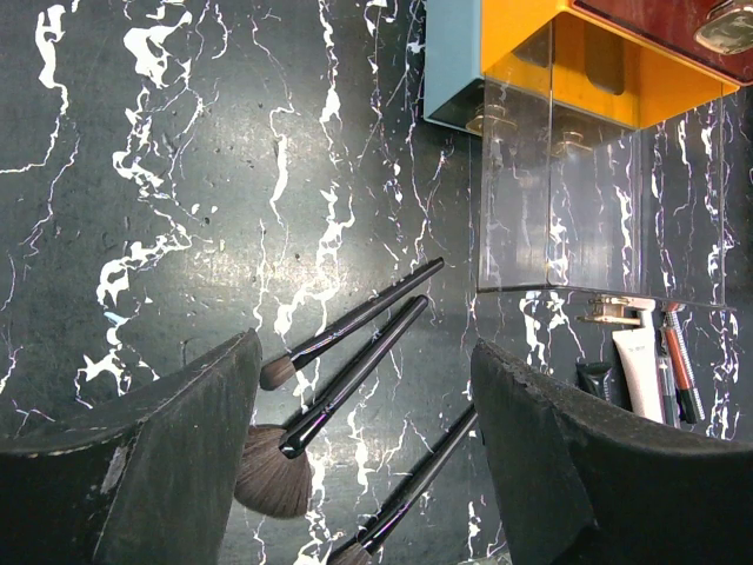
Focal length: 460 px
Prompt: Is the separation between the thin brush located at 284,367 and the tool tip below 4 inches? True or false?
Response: false

